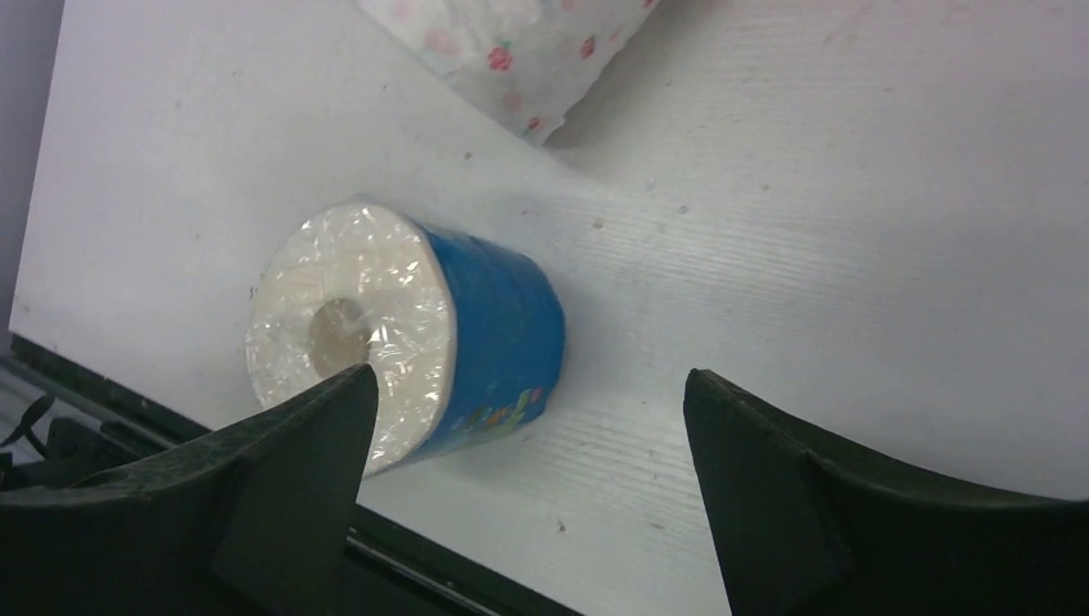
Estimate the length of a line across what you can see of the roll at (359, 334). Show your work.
Physical size ≈ 14.4 cm
Edges: (253, 297), (546, 400)
Size in the image = √((546 - 253)² + (400 - 297)²) = 311 px
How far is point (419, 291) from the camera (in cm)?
20.5
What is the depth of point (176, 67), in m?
0.463
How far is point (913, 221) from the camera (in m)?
0.224
